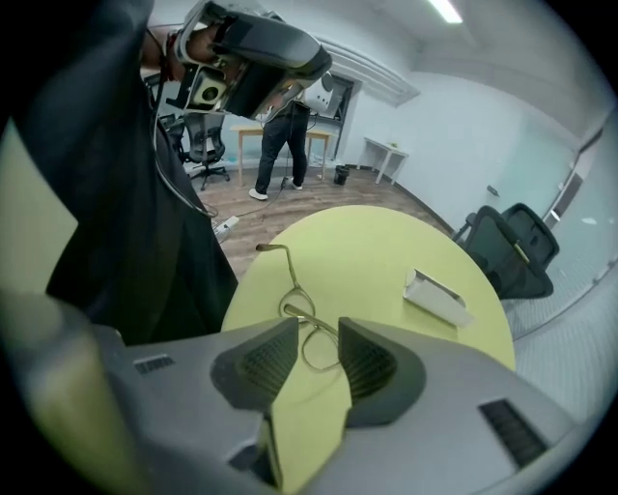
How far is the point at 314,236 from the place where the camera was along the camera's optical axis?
1.114ft

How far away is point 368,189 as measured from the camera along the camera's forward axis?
7.756 feet

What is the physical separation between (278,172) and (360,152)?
189.5 centimetres

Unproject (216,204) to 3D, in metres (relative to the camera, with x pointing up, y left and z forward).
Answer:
(0.451, 1.084, 1.424)

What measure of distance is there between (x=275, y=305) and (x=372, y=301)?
0.17 meters

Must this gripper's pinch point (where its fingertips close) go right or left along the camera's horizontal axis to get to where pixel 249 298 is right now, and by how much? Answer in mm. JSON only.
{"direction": "left", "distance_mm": 98}

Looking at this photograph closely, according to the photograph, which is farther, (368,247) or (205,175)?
(205,175)

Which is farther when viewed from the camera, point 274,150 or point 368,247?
point 274,150

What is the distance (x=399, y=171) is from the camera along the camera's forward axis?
8.541ft

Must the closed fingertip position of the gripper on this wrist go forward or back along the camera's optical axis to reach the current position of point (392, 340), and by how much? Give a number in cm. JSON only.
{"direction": "back", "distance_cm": 4.5}

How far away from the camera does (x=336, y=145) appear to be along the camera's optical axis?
267.6cm

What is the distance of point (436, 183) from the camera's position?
198.6 cm

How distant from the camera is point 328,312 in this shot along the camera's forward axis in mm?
226

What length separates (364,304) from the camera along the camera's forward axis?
9.66 inches

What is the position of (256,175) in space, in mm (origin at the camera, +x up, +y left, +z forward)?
(1039, 856, 1978)

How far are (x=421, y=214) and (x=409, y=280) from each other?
2671 millimetres

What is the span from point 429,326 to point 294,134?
1.75 m

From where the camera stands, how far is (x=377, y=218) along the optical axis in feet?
1.43

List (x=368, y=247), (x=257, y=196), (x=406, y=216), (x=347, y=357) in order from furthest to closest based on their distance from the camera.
1. (x=257, y=196)
2. (x=406, y=216)
3. (x=368, y=247)
4. (x=347, y=357)

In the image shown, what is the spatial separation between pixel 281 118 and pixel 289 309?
5.204 ft

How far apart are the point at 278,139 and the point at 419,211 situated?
2552 millimetres

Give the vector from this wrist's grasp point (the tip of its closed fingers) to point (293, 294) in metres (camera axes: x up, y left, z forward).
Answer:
(-0.032, 0.028, 0.132)

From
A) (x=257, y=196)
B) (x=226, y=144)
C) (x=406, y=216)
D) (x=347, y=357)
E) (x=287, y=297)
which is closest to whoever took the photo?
(x=347, y=357)

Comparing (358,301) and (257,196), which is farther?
(257,196)

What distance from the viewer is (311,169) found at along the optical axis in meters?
2.43

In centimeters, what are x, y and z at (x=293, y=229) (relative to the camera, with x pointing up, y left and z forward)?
(3.6, 4.9, 34.4)

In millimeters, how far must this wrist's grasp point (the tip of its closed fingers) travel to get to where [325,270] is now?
178
